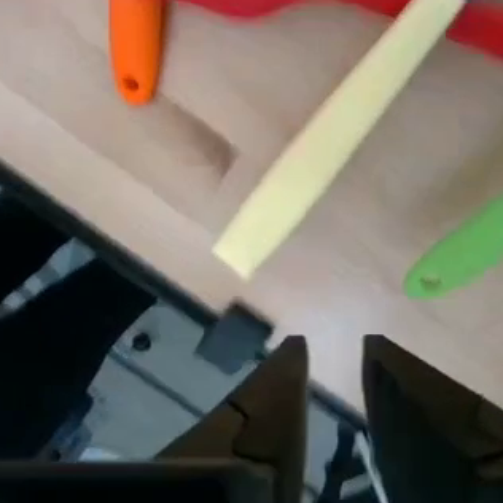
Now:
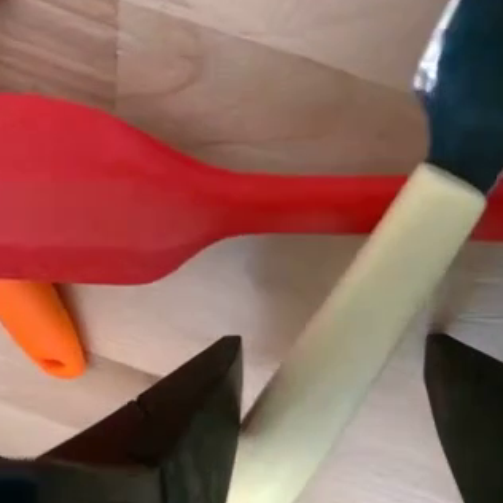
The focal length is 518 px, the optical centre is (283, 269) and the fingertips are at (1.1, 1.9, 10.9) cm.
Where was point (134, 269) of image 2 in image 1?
[243, 4]
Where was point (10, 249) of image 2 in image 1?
out of view
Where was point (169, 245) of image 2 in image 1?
out of view
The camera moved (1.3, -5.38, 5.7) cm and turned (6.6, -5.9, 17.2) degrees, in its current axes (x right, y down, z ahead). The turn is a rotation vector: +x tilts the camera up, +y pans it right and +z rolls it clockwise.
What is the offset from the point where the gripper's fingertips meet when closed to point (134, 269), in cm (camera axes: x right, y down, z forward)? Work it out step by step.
Match in image 1: (243, 4)
Lens distortion: small
Corrected for the turn = (243, 4) rotated by (-6.6, 5.9, -17.2) degrees = (233, 91)
Parallax in y = 91 − 269 = -178 px
Pixels from centre = 91 − 269 = -178 px
Depth = (focal length × move down − pixels from centre × move ahead) ÷ parallax = (518 × (-5.38) − (-178) × 5.7) ÷ (-178) = (-2786.84 − (-1014.6)) ÷ (-178) = -1772.24 ÷ (-178) = 10.0 cm
Right of the camera = (x − centre x) × depth ÷ focal length = (134 − 283) × 10.0 ÷ 518 = -2.9 cm
Down from the camera = (y − centre y) × depth ÷ focal length = (269 − 269) × 10.0 ÷ 518 = 0.0 cm
Offset = (right, down, depth) − fingertips = (-2.9, 0.0, 10.0) − (1.1, 1.9, 10.9) = (-4.0, -1.9, -0.9) cm
Between the fingers? no
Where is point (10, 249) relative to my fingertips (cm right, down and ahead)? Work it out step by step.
Match in image 1: out of view, so can't triangulate
Depth ≈ 9.9 cm
Right of the camera = (x − centre x) × depth ÷ focal length = (10 − 283) × 9.9 ÷ 518 = -5.2 cm
Down from the camera = (y − centre y) × depth ÷ focal length = (249 − 269) × 9.9 ÷ 518 = -0.4 cm
Offset = (right, down, depth) − fingertips = (-5.2, -0.4, 9.9) − (1.1, 1.9, 10.9) = (-6.3, -2.3, -1.0) cm
Between the fingers? no
